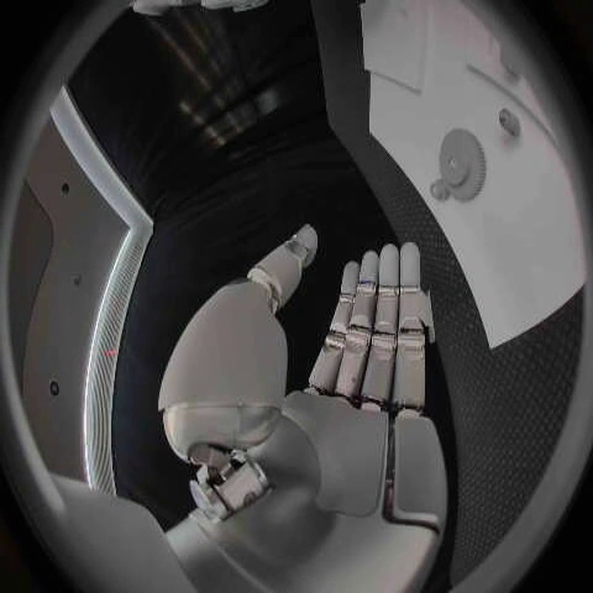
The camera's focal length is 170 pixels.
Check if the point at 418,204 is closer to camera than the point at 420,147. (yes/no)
No.
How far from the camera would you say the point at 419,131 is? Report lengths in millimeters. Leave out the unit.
124
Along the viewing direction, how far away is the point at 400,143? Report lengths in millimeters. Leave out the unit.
163
